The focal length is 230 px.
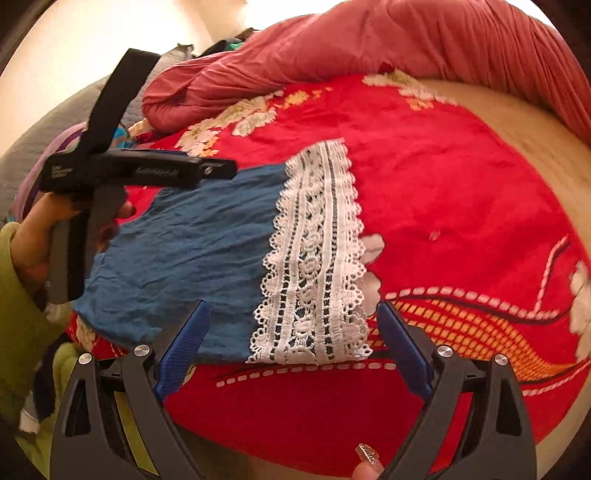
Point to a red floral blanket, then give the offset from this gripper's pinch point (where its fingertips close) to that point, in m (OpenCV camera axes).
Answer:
(425, 177), offset (0.115, -0.094, 0.041)

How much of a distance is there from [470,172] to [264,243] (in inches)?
7.67

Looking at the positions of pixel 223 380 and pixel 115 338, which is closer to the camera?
pixel 223 380

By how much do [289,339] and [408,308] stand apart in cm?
6.9

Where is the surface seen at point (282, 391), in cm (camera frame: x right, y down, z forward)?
(-0.7, 8.6, 11.0)

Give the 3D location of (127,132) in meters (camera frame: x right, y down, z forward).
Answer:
(-0.672, -0.450, 0.656)

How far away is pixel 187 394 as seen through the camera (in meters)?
0.128

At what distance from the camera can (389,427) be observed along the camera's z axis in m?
0.079

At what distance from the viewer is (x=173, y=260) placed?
0.669 feet

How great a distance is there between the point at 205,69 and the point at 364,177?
811 millimetres

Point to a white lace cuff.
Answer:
(314, 259)

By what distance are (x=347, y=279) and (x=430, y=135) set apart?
0.216m

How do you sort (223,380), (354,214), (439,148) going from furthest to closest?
(439,148) > (354,214) > (223,380)

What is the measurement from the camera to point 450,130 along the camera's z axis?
0.669 ft

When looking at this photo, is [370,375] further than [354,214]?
No

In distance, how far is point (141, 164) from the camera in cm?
11.7

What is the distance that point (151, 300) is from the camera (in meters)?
0.177

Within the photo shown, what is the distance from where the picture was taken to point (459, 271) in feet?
0.359

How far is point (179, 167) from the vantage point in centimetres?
13.1
